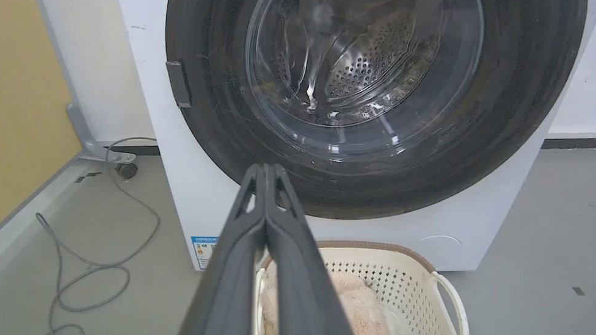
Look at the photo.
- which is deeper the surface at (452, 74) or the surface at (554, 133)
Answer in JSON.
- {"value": "surface at (554, 133)"}
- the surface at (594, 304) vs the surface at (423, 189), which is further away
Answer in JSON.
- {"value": "surface at (594, 304)"}
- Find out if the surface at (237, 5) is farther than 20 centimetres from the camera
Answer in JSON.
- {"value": true}
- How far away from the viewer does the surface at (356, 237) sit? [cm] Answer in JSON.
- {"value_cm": 59.4}
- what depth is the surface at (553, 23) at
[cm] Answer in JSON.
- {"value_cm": 33.7}
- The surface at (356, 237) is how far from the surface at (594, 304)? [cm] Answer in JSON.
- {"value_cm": 52.4}
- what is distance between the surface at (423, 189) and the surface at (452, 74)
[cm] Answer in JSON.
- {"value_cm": 17.6}
